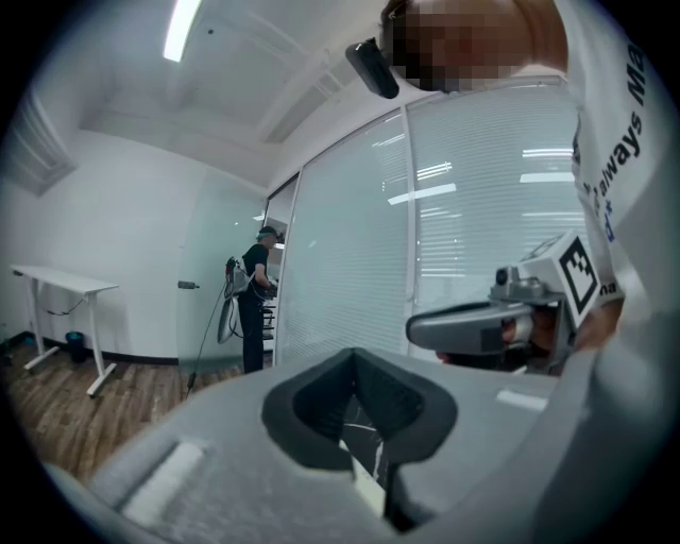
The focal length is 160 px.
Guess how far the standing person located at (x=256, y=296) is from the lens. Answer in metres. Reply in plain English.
Around 1.45 m.
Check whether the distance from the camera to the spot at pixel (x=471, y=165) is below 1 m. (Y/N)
Y
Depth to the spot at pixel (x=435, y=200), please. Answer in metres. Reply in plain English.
0.59 m from the camera.
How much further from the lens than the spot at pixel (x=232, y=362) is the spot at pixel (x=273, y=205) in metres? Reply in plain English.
Around 0.43 m, I think.
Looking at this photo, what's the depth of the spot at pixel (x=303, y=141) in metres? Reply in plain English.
Looks like 1.59 m.
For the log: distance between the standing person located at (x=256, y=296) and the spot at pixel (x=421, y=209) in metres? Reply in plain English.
Close to 1.55 m.
